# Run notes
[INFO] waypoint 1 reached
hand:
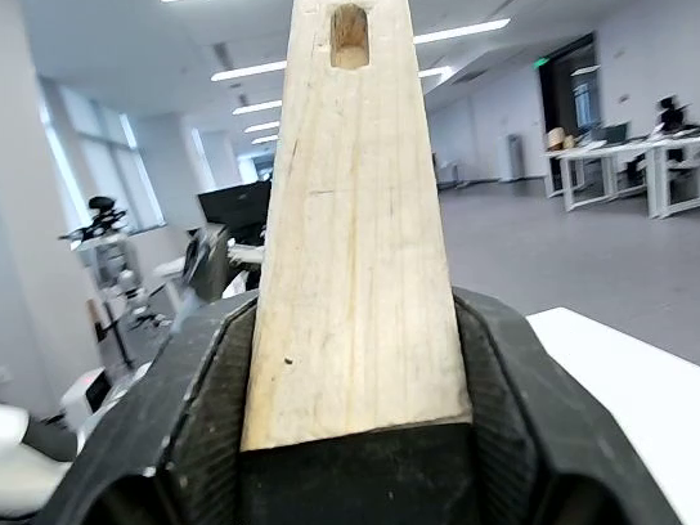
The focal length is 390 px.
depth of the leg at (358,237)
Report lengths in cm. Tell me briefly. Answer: Approximately 8.6 cm.
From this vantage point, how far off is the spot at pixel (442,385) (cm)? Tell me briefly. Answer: It's 7.0 cm away.
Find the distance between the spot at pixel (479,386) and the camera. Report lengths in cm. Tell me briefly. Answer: 6.6 cm, roughly.
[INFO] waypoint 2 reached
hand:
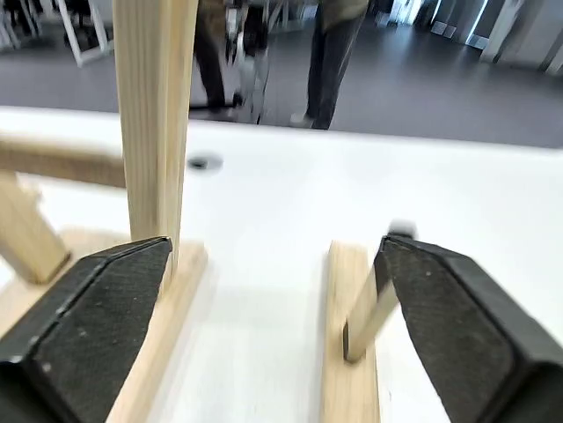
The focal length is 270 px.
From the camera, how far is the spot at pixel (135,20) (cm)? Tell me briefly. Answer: Estimated at 9.4 cm.
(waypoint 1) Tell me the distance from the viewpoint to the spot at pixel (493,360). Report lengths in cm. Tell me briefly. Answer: It's roughly 6.2 cm from the lens.
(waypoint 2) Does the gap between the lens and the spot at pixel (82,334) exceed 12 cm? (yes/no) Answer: no
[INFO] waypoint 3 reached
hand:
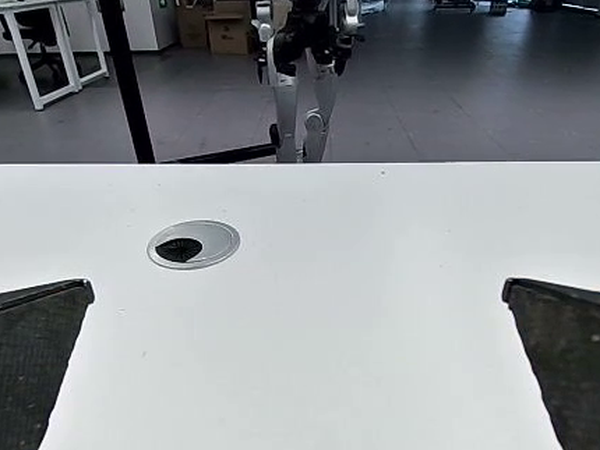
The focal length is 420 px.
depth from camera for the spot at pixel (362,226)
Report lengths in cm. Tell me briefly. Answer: Close to 29.5 cm.
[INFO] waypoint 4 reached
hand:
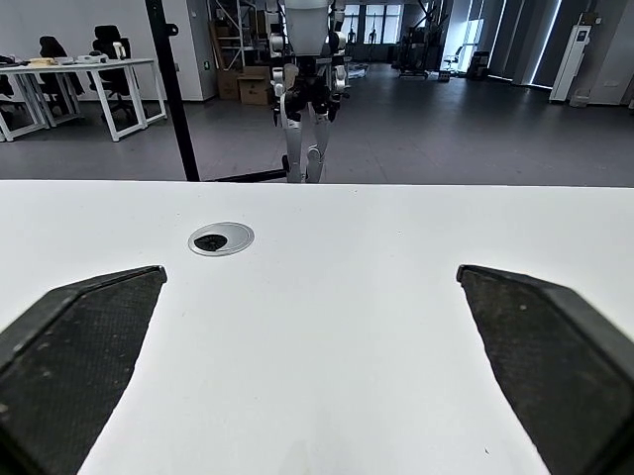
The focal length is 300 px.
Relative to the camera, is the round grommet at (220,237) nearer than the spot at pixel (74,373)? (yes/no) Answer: no
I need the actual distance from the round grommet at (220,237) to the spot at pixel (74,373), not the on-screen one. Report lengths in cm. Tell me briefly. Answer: 22.8 cm
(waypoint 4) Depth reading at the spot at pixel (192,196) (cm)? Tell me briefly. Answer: The spot at pixel (192,196) sits about 35.7 cm away.
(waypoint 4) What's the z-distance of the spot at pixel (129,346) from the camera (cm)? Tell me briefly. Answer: 8.2 cm.
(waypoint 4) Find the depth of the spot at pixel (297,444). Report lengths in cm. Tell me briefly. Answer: It's 14.0 cm away.
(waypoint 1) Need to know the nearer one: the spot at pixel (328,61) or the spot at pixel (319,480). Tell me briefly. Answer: The spot at pixel (319,480) is closer to the camera.
